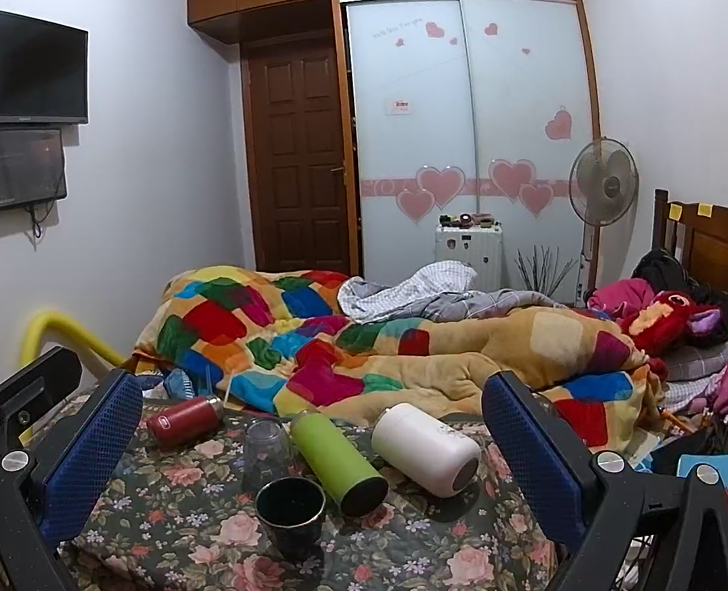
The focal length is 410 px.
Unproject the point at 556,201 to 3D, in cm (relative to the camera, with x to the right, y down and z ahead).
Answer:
(115.0, -51.9, 216.0)

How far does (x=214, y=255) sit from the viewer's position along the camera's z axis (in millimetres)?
2689

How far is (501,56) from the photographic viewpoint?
1.950 metres

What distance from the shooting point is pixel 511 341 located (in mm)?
855

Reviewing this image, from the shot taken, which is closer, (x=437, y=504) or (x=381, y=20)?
(x=437, y=504)

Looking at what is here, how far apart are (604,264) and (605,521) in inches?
98.52

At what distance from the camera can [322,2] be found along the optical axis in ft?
6.659

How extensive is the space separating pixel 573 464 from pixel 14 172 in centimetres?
158.3

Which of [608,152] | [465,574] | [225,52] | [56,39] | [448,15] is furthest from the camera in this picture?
[225,52]

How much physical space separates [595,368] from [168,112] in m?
2.395

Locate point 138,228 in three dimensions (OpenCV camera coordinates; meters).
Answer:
(-1.145, -0.329, 1.828)

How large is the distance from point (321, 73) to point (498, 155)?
1.452 m

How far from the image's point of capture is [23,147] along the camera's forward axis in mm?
984

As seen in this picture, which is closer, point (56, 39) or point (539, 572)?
point (539, 572)

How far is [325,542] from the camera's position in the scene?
0.411 meters

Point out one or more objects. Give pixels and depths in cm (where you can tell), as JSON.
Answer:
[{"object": "green bottle", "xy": [336, 461], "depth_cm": 47.0}, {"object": "clear glass", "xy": [265, 450]}, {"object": "white cup", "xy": [425, 458], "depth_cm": 45.8}, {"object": "red bottle", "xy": [183, 421], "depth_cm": 56.0}]

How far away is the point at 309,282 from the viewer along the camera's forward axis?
4.574ft

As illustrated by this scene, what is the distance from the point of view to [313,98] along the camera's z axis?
8.969 ft
